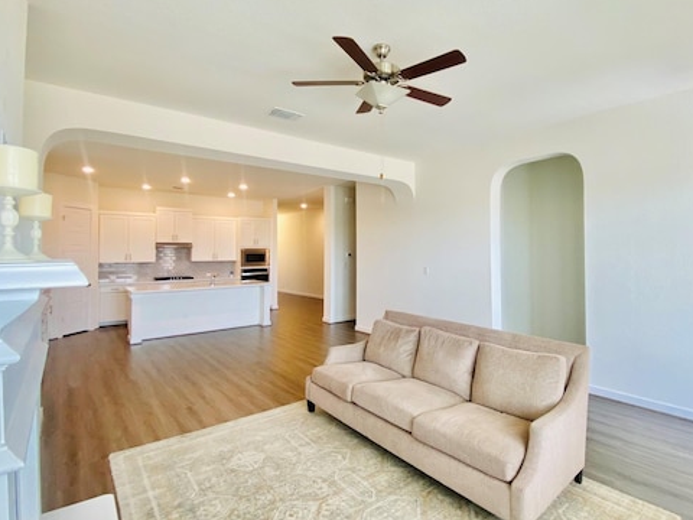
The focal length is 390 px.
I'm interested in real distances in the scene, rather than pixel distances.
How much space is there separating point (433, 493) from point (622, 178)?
3283 mm

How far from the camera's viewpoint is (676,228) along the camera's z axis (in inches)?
124

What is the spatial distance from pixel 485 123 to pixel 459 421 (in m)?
3.15

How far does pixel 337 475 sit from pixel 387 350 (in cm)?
109

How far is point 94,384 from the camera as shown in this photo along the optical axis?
454cm

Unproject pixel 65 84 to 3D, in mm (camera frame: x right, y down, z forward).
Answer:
(-2299, -1471, 3440)

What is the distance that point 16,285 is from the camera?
1.05 meters

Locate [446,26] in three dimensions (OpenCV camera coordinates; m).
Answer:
(0.64, -1.48, 2.32)

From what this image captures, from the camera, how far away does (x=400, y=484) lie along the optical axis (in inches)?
97.6

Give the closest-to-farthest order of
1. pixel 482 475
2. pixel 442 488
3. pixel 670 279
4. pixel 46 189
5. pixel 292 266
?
pixel 482 475 → pixel 442 488 → pixel 670 279 → pixel 46 189 → pixel 292 266

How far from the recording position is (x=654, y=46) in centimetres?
242

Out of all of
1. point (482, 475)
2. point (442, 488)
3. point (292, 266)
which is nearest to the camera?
point (482, 475)

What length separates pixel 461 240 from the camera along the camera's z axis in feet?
16.9

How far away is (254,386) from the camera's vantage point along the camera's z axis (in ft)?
14.3

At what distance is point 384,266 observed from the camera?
257 inches

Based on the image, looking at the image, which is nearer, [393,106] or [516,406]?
[516,406]

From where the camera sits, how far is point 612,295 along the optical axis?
3.61 m

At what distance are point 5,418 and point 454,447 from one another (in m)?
1.94

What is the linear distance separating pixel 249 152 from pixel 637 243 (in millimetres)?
4132

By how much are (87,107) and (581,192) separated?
540 centimetres

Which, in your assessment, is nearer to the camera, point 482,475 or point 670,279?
point 482,475

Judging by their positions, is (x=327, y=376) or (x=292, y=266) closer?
(x=327, y=376)

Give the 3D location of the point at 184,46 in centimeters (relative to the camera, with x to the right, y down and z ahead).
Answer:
(-111, -149, 277)
